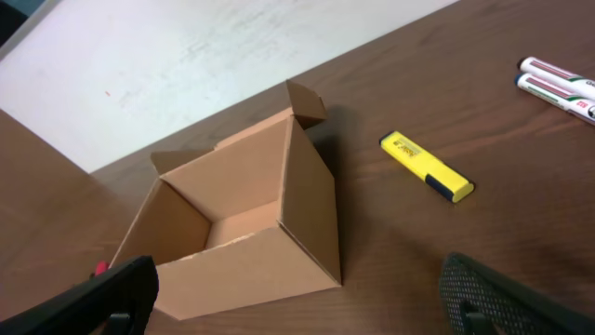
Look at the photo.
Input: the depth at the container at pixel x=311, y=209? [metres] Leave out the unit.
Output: 0.257
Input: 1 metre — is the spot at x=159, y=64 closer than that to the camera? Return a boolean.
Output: true
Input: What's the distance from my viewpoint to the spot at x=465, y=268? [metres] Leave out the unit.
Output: 0.081
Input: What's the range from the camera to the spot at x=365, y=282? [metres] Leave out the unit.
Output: 0.248
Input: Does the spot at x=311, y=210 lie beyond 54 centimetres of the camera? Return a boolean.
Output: false
